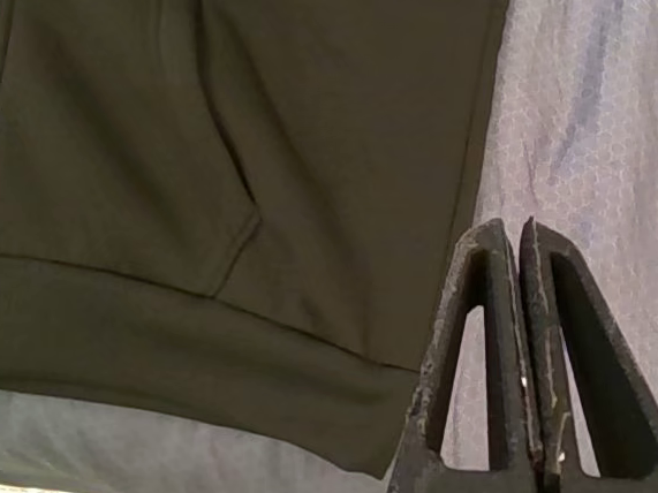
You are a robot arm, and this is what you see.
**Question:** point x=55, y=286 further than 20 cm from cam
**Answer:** yep

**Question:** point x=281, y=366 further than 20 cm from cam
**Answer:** yep

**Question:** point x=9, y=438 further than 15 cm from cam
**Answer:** yep

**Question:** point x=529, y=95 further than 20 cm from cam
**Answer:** yep

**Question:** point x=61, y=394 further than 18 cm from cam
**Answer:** yep

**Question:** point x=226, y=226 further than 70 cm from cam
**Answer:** nope

